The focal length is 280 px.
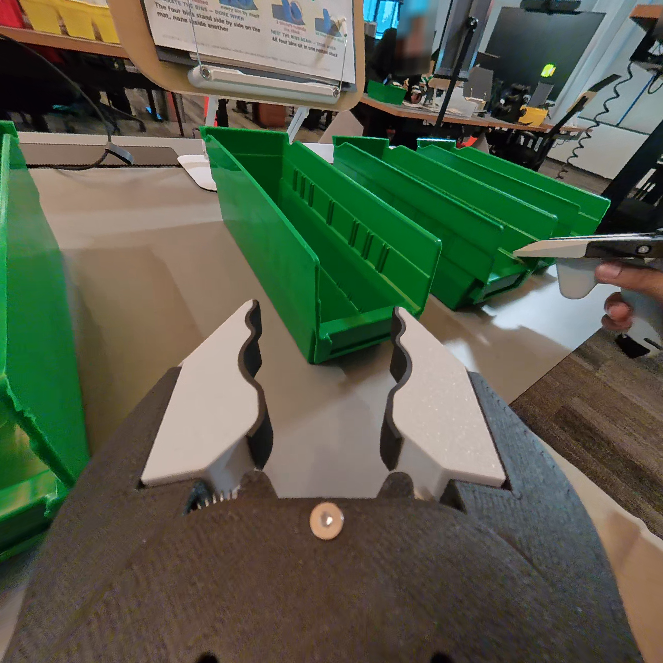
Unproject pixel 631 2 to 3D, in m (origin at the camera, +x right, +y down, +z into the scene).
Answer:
(4.712, -5.179, 4.376)

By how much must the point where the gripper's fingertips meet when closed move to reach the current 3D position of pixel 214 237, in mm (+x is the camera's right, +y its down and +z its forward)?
(-144, -101, 189)

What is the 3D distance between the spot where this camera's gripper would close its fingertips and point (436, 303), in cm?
20.9

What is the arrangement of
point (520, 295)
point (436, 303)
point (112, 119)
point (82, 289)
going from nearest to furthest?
point (82, 289) < point (436, 303) < point (520, 295) < point (112, 119)

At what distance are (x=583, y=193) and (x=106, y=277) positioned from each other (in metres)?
0.597

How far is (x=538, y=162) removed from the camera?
11.258ft

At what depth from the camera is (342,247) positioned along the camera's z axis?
0.948ft

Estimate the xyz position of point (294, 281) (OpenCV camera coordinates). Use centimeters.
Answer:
(-2.6, -3.5, 19.5)

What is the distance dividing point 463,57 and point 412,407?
1.610 metres

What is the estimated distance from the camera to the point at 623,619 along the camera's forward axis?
1.70 inches

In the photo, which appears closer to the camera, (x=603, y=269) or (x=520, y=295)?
(x=603, y=269)

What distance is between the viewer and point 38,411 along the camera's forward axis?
0.096 metres

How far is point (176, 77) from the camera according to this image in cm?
32.7

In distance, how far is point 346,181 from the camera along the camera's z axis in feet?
0.870

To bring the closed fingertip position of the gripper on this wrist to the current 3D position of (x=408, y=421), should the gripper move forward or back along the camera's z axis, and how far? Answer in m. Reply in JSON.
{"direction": "back", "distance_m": 0.079}

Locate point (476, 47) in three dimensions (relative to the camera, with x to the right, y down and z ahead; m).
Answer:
(0.607, -1.188, 1.163)

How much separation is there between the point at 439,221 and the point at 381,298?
108 millimetres

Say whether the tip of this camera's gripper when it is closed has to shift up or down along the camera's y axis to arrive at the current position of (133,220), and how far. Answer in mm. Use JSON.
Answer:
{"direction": "up", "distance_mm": 120}

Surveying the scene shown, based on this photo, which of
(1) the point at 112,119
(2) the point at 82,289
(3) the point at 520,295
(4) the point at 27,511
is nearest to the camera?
(4) the point at 27,511

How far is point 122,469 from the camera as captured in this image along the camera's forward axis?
2.44 inches

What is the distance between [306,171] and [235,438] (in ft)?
1.080

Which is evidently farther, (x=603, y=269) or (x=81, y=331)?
(x=603, y=269)

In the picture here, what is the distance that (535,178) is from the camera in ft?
1.422

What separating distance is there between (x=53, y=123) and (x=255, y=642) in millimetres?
3966

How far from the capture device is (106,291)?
248 millimetres

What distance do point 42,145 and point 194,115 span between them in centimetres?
392.2
